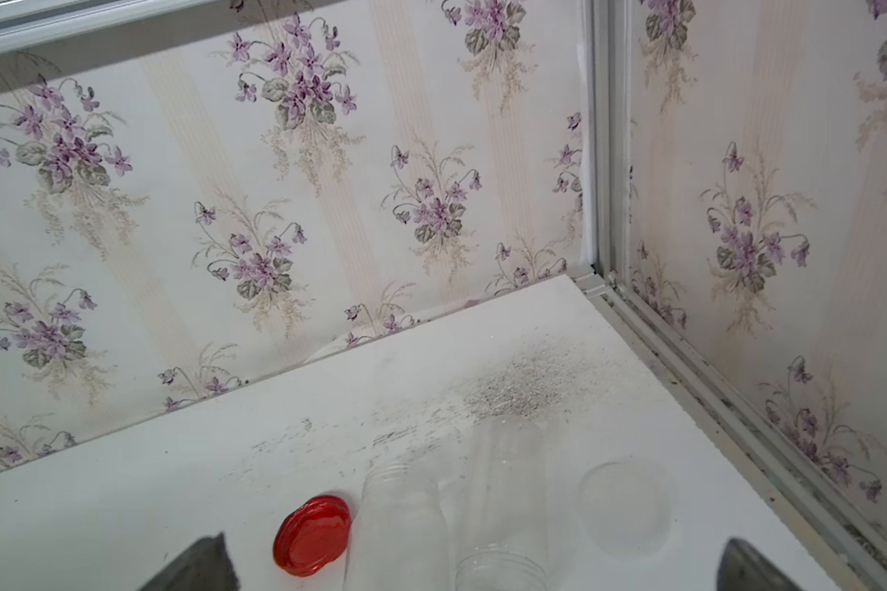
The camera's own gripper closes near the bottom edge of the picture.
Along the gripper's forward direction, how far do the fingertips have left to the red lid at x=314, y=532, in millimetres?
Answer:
219mm.
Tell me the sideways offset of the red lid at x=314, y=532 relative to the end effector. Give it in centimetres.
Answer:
13.5cm to the left.
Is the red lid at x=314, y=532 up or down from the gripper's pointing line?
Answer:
Down.
